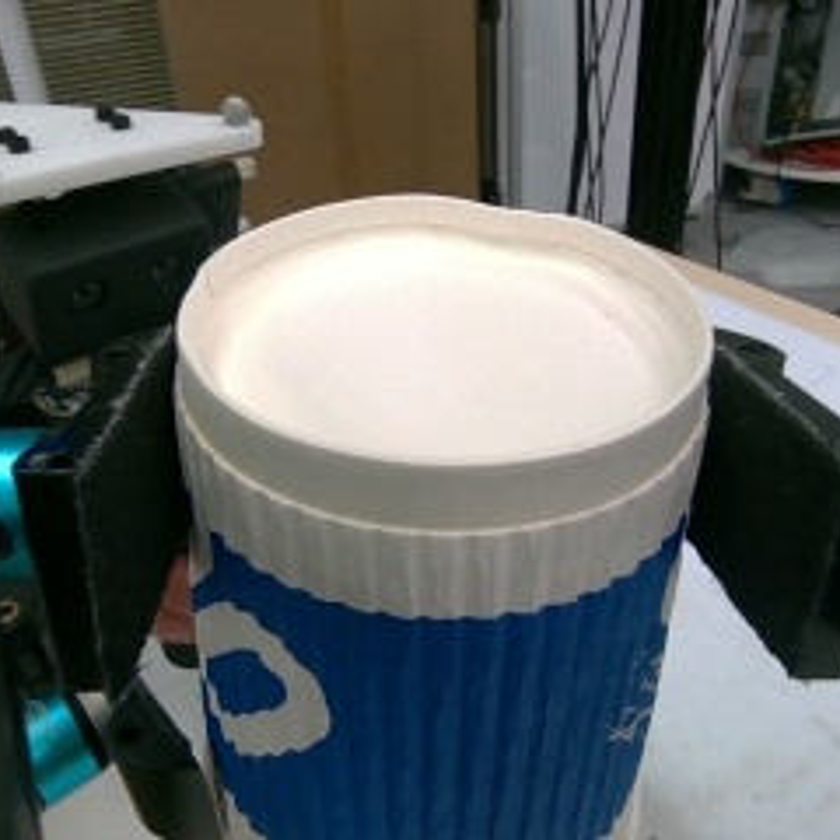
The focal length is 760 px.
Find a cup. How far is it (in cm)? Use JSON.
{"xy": [439, 526], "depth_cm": 6.9}
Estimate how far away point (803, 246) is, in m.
2.296
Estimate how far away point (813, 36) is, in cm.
269.5
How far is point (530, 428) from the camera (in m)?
0.076
